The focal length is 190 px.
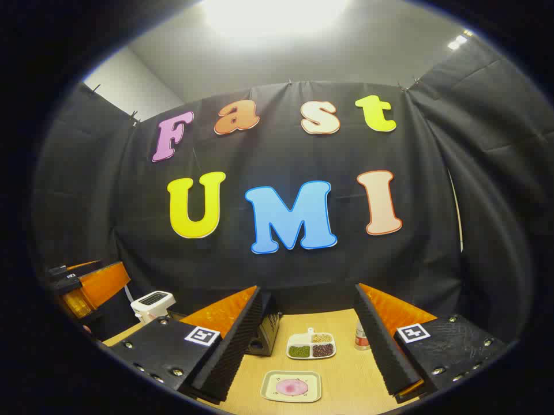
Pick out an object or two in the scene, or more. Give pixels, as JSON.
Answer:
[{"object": "wooden bench", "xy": [349, 375]}]

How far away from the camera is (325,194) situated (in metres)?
0.679

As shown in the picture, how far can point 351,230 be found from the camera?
2.154 feet

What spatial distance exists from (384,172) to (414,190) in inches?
6.44

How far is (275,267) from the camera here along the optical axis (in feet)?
2.234

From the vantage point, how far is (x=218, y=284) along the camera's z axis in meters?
0.701

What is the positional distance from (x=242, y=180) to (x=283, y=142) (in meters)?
0.242

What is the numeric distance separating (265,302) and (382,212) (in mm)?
577

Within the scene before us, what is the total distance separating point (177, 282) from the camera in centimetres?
72.5

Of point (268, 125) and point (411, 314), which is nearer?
point (411, 314)

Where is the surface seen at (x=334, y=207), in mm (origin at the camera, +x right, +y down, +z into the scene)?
(217, -2, 673)

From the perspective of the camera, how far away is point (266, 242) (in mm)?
690

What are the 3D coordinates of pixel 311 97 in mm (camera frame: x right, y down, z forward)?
(145, -621, 747)

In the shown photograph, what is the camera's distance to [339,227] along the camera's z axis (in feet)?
2.179

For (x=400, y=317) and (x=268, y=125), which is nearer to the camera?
(x=400, y=317)

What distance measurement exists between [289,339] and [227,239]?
48.8 cm

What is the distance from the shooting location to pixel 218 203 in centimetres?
72.8

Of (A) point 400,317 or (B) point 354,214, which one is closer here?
(A) point 400,317
